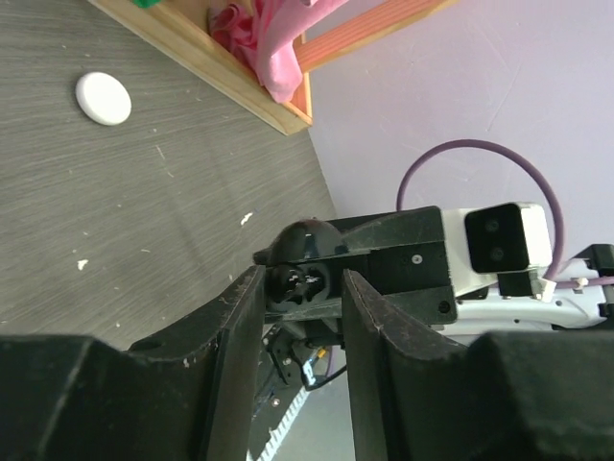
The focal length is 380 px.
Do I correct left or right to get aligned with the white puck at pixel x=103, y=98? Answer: left
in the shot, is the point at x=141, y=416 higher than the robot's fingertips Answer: no
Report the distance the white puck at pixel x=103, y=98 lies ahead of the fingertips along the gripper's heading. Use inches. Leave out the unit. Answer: 9.2
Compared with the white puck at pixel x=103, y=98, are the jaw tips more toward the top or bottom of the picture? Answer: bottom
